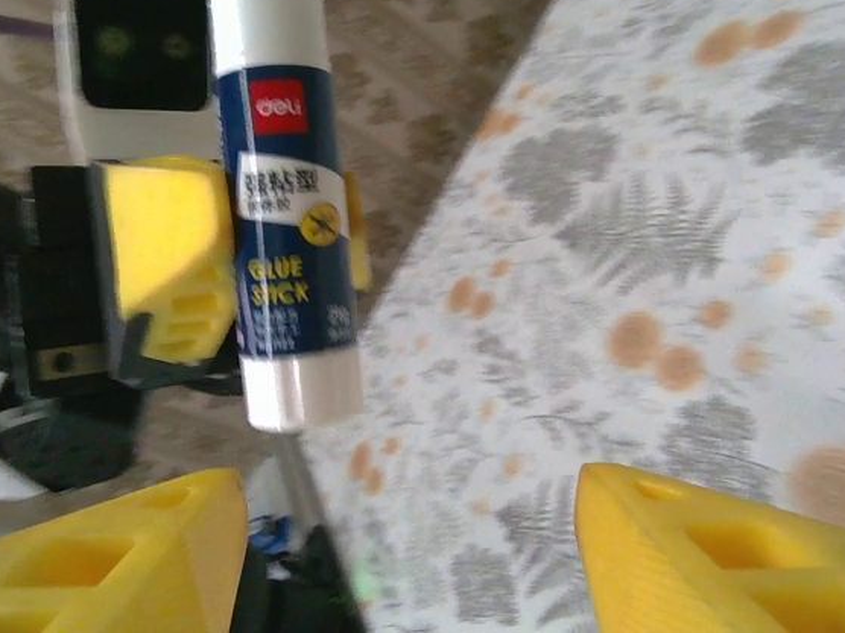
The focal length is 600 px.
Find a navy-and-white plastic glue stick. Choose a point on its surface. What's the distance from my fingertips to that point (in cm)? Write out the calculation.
Where the fingertips would meet: pixel (411, 494), depth ≈ 9.3 cm
Navy-and-white plastic glue stick: pixel (297, 295), depth ≈ 11.5 cm
Ahead = object depth − fingertip depth = 11.5 − 9.3 = 2.2 cm
Right of the fingertips ≈ -2.2 cm
Down from the fingertips ≈ -3.0 cm
Straight-line distance = √(ahead² + right² + down²) = √(2.2² + (-2.2)² + (-3.0)²) = 4.3 cm
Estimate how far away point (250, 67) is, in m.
0.12
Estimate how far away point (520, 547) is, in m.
0.41
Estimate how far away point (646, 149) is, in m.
0.47
